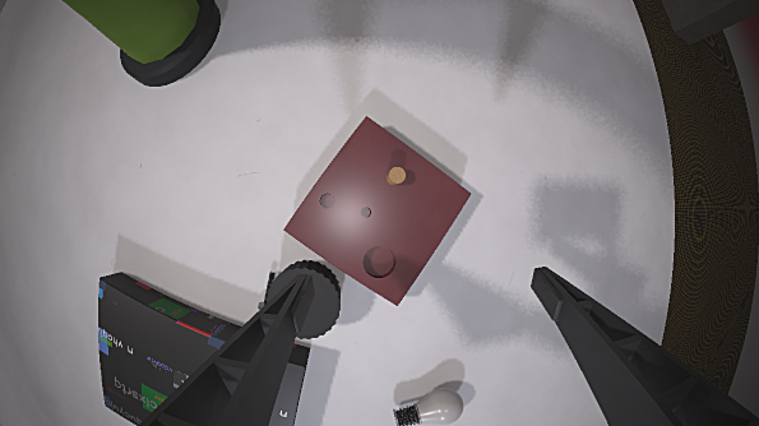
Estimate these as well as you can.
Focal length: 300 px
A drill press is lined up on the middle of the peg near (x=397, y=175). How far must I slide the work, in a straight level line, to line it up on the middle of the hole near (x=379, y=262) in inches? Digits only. 2
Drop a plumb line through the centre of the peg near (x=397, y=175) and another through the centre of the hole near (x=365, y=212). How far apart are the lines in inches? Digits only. 1
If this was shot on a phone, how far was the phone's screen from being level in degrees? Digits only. 7
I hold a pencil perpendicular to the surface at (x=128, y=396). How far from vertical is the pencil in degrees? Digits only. 0
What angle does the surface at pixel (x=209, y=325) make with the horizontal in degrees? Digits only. 89
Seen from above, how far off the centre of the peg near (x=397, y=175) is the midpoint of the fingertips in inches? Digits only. 2
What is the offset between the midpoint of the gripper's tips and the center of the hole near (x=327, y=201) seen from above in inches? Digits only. 2
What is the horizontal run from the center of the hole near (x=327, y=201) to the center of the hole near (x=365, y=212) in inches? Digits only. 1
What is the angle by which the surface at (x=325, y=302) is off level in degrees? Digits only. 0
